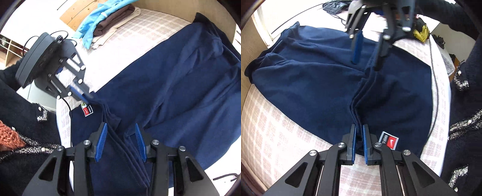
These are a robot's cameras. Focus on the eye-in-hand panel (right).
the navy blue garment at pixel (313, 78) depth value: 15.8 cm.
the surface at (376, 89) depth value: 17.0 cm.
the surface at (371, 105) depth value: 16.4 cm.
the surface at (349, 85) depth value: 16.9 cm.
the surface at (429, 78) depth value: 22.1 cm.
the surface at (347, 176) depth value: 12.7 cm.
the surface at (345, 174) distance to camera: 12.8 cm.
